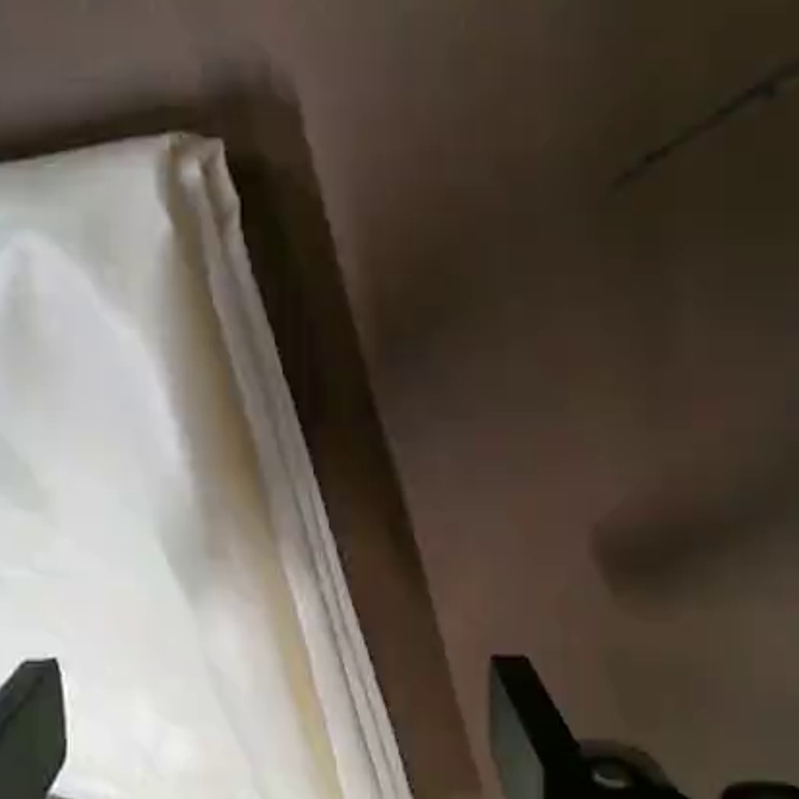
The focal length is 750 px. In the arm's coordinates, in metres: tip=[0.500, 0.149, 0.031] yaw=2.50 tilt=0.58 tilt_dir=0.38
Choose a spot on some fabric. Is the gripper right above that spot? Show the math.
Fabric: at (0, 428)
Going straight down, the gripper lands at: (298, 628)
Gap right in the image ≈ -0.076 m
Gap up in the image ≈ 0.030 m
Image right, in the arm's axes = (cos(yaw), sin(yaw)) = (cos(2.50), sin(2.50)) = (-0.801, 0.598)
Image up, in the arm's axes = (-sin(yaw), cos(yaw)) = (-0.598, -0.801)
Move = gap right × image right + gap up × image up = -0.076 × (-0.801, 0.598) + 0.030 × (-0.598, -0.801) = (0.043, -0.069) m
New position = tip + move = (0.500, 0.149) + (0.043, -0.069) = (0.543, 0.080) m
Distance to move = √(0.043² + (-0.069)²) = 0.081 m
Lined up (within 0.02 m)? 0.081 ≥ 0.02, so no
